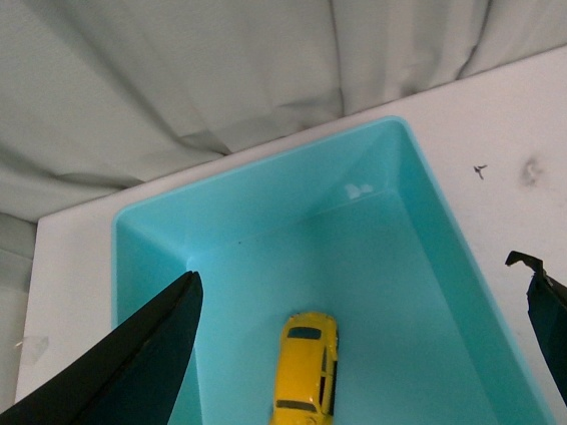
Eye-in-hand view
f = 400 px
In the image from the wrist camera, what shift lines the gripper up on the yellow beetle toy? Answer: 2.0 centimetres left, 18.9 centimetres down
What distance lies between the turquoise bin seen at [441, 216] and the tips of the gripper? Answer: 19.7 centimetres
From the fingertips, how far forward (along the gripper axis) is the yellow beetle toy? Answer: 10.8 centimetres
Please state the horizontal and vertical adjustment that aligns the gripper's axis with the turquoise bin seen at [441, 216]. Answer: 7.7 centimetres right, 8.8 centimetres down
